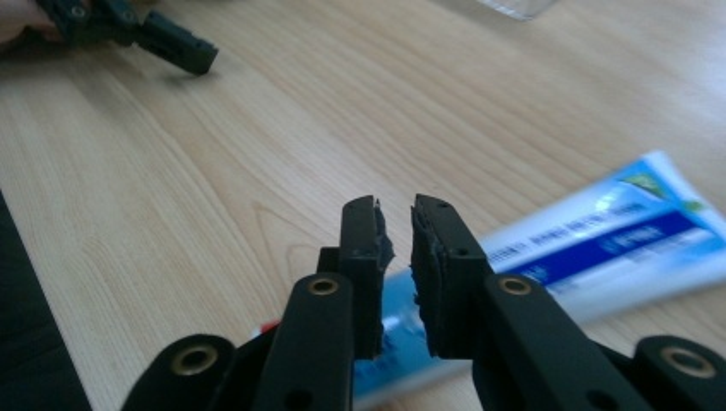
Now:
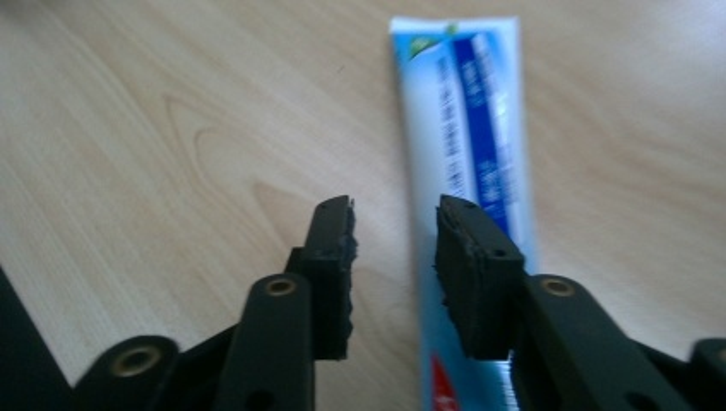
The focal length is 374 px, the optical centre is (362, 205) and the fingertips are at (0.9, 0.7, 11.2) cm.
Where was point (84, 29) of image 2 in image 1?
[176, 128]
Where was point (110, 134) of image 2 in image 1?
[199, 241]
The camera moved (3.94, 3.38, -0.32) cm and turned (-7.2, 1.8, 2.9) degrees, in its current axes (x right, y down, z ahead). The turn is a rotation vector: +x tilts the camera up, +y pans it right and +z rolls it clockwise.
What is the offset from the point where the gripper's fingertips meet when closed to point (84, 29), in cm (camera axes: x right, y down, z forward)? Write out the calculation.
Match in image 1: (176, 128)
Lens distortion: small
Without the rotation = (176, 128) rotated by (7.2, -1.8, -2.9) degrees = (149, 86)
Parallax in x = 149 - 84 = 65 px
Pixels from centre = 149 - 362 = -213 px
Depth = (focal length * move right - pixels from centre * move ahead) / parallax = (374 * 3.94 - (-213) * (-0.32)) / 65 = (1473.56 - 68.16) / 65 = 1405.4 / 65 = 21.6 cm
Right of the camera ~ -16.3 cm
Down from the camera ~ -10.2 cm
From the fingertips = (right, down, depth) - fingertips = (-16.3, -10.2, 21.6) - (0.9, 0.7, 11.2) = (-17.2, -10.9, 10.4) cm
Would the fingertips close on that exact spot? no
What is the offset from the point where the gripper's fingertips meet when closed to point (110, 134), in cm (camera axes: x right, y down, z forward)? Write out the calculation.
Match in image 1: (199, 241)
Lens distortion: small
Without the rotation = (199, 241) rotated by (7.2, -1.8, -2.9) degrees = (187, 203)
Parallax in x = 187 - 110 = 77 px
Pixels from centre = 187 - 362 = -175 px
Depth = (focal length * move right - pixels from centre * move ahead) / parallax = (374 * 3.94 - (-175) * (-0.32)) / 77 = (1473.56 - 56) / 77 = 1417.56 / 77 = 18.4 cm
Right of the camera ~ -12.6 cm
Down from the camera ~ -3.5 cm
From the fingertips = (right, down, depth) - fingertips = (-12.6, -3.5, 18.4) - (0.9, 0.7, 11.2) = (-13.5, -4.2, 7.2) cm
Would the fingertips close on that exact spot? no
